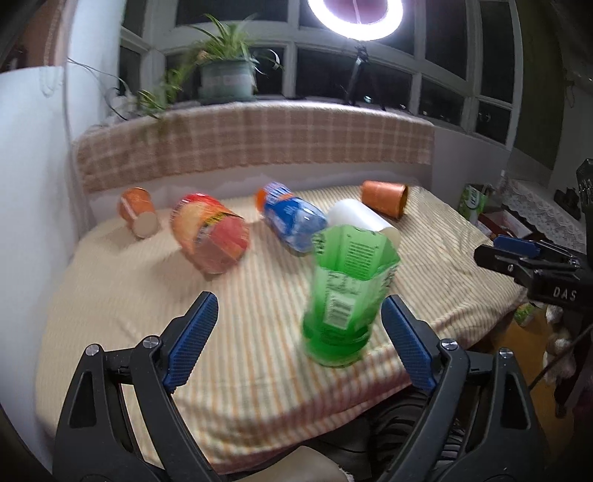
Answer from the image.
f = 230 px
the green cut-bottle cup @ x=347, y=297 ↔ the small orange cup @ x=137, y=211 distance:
34.9 cm
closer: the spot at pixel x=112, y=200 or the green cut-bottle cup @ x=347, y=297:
The green cut-bottle cup @ x=347, y=297
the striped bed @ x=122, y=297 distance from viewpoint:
22.5 cm
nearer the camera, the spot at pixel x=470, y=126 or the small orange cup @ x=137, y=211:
The small orange cup @ x=137, y=211
